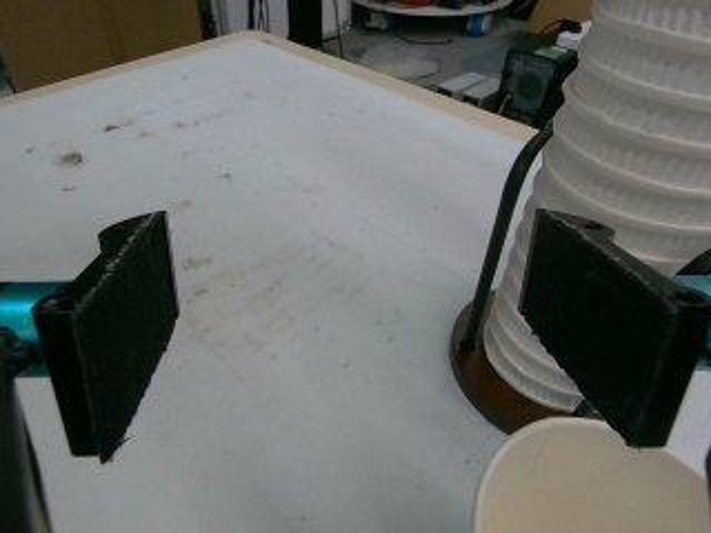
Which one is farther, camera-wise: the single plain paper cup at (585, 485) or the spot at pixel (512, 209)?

The spot at pixel (512, 209).

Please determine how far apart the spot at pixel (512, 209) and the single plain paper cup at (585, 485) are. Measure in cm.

About 10.9cm.

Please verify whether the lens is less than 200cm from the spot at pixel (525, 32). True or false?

False

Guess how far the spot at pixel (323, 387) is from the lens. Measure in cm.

Maybe 26.6cm.

